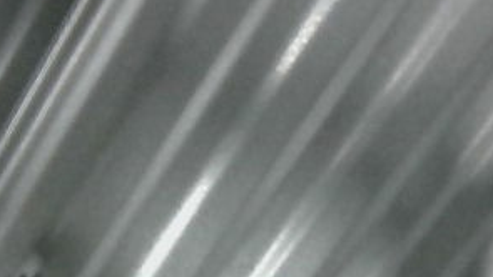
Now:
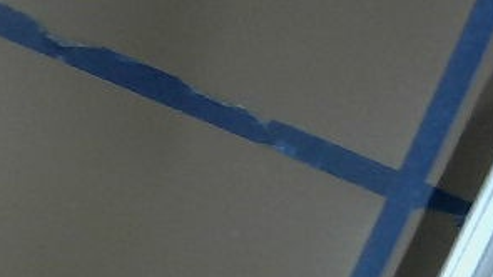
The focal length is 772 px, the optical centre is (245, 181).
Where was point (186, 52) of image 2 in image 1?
out of view
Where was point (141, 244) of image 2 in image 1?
out of view
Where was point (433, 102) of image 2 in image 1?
out of view
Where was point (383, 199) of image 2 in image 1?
out of view
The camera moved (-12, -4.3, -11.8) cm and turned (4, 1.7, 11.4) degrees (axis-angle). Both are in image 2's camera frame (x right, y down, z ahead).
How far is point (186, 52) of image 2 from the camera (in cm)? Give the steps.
Same point in image 1: out of view, so can't triangulate
Depth by eye ~ 25.0 cm
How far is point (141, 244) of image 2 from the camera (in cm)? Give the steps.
Same point in image 1: out of view, so can't triangulate
Depth by eye ~ 26.2 cm
